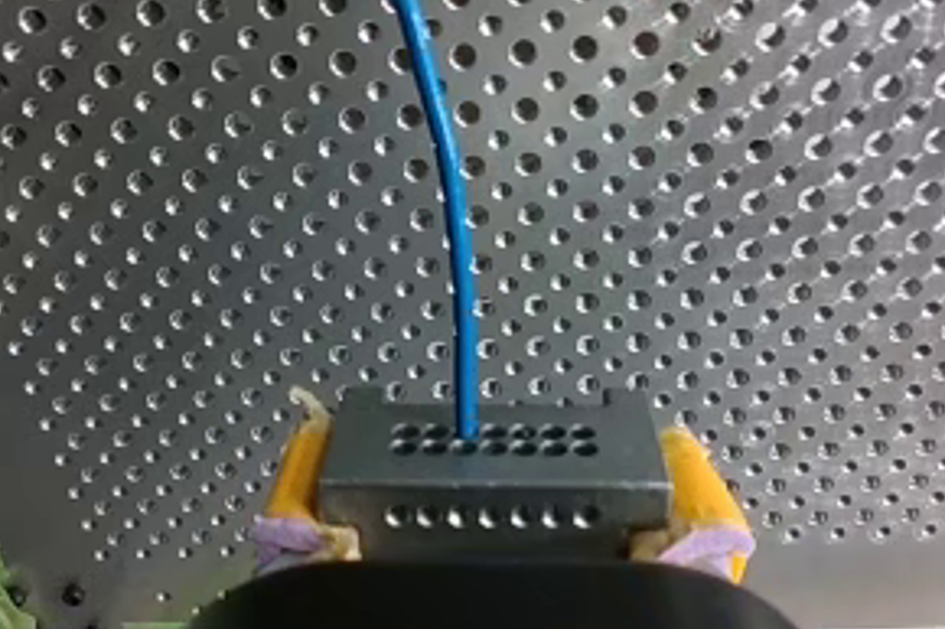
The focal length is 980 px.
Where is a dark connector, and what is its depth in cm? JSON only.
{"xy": [490, 464], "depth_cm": 11.8}
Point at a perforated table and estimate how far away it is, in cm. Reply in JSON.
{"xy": [796, 138], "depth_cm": 34.0}
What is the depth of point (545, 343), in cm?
39.4
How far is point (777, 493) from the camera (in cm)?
43.3
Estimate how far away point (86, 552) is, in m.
0.466
